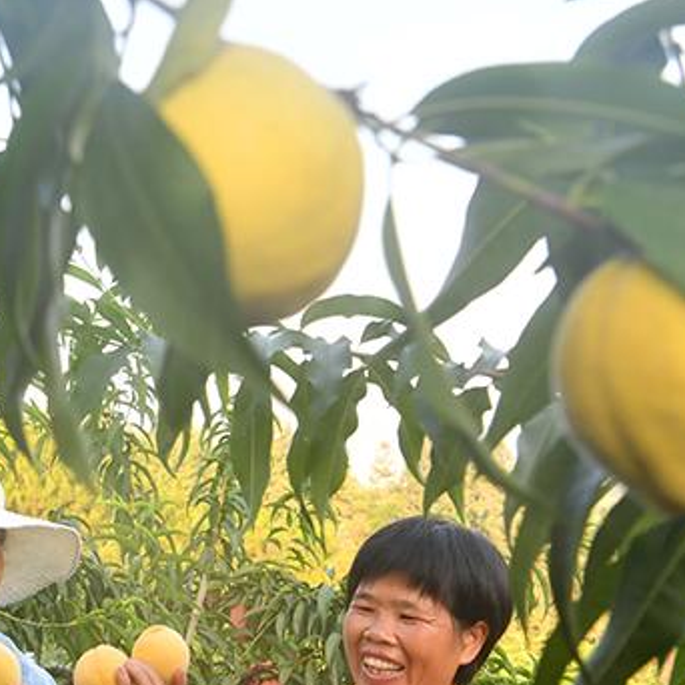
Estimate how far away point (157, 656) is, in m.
2.062
